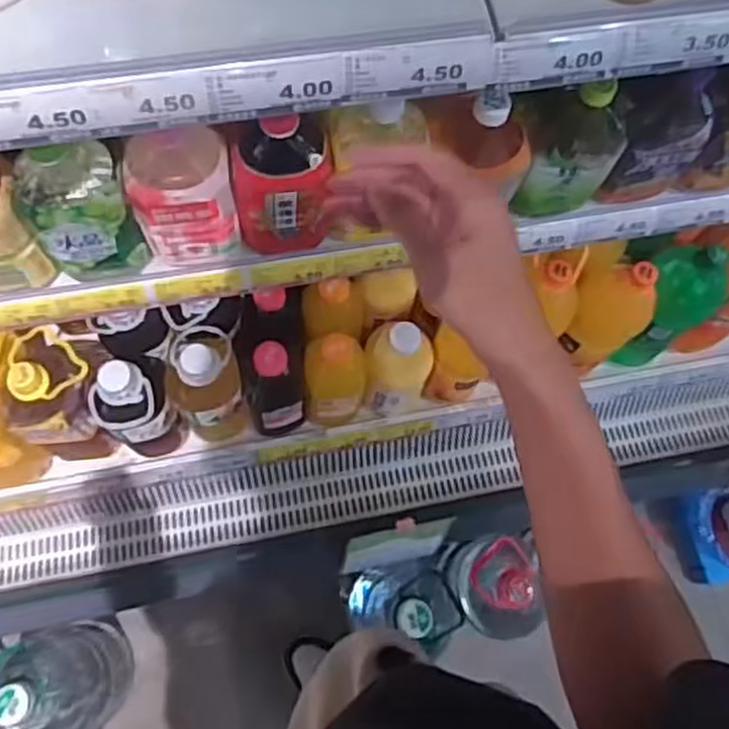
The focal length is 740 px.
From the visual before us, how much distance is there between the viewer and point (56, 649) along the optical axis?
3.724 feet

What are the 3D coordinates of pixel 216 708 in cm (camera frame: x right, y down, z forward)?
(-25.9, 57.3, 139.3)

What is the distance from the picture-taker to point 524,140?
2.164 ft

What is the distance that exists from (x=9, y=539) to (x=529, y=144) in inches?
37.24

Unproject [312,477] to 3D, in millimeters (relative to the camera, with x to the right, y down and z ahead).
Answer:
(-81, 158, 1167)

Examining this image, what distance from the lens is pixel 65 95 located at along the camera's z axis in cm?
44.6

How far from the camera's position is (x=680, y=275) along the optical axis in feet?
3.206

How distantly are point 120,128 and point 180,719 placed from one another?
1195mm

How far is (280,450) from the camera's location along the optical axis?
1119 millimetres

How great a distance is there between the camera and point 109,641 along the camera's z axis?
1.343 metres

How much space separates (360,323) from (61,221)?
0.470 metres

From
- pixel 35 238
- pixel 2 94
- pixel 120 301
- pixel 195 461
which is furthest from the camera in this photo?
pixel 195 461

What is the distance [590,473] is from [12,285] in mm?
595

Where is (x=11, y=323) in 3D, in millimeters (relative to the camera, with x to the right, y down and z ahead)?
(-365, -50, 759)

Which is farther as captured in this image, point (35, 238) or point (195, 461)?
point (195, 461)

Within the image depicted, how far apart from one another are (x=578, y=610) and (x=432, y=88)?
337mm

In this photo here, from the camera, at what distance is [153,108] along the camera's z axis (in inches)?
18.21

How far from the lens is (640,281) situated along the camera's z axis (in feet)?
2.850

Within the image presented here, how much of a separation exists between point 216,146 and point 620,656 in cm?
46.5

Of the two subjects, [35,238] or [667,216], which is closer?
[35,238]

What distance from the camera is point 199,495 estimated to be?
44.30 inches

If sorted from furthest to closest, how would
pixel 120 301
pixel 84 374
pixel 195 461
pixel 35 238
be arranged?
pixel 195 461
pixel 84 374
pixel 120 301
pixel 35 238

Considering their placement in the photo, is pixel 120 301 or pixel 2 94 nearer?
pixel 2 94
